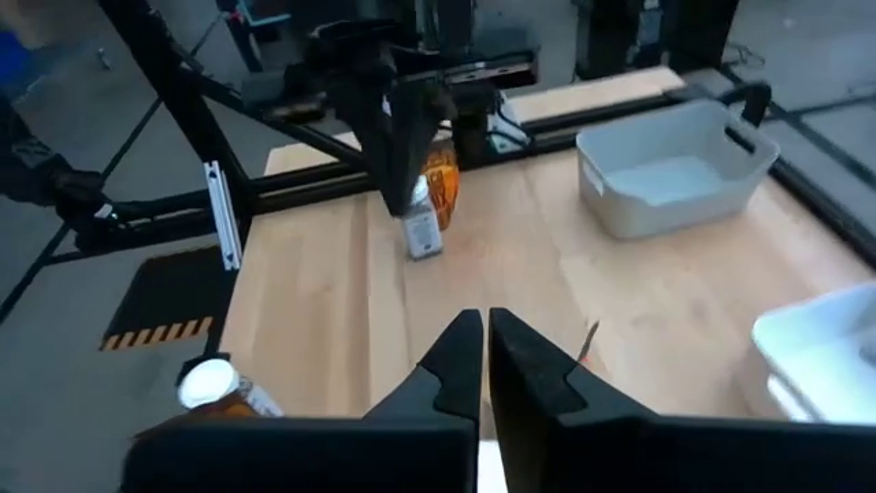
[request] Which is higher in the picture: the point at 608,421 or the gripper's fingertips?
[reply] The gripper's fingertips are higher in the picture.
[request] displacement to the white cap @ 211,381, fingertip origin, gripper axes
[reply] That's 0.199 m left, 0.173 m down and 0.205 m forward.
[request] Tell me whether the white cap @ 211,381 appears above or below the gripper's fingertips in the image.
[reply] The white cap @ 211,381 appears below the gripper's fingertips in the image.
